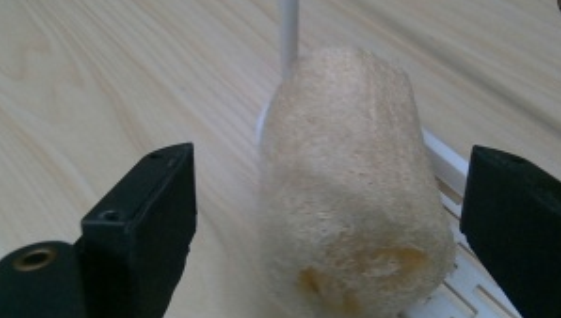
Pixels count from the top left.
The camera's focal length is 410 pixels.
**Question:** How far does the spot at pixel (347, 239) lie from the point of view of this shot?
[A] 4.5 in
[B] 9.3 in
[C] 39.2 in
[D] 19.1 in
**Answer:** [A]

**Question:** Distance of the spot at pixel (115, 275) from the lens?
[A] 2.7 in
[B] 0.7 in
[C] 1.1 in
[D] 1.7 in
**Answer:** [A]

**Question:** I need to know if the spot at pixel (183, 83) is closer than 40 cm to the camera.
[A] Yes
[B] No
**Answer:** [A]

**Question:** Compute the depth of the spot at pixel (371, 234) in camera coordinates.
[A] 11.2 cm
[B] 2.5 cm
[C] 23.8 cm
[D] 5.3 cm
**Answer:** [A]

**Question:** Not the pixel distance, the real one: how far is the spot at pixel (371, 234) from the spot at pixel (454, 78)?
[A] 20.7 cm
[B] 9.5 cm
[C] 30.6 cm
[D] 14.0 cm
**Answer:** [D]

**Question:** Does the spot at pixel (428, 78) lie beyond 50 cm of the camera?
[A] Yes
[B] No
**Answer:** [B]

